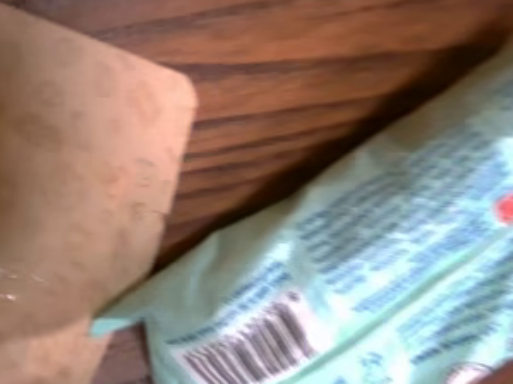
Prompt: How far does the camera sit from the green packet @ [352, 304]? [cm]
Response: about 11cm

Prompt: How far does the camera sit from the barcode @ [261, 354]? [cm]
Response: about 11cm

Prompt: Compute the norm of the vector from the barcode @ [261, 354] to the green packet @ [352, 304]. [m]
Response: about 0.02m

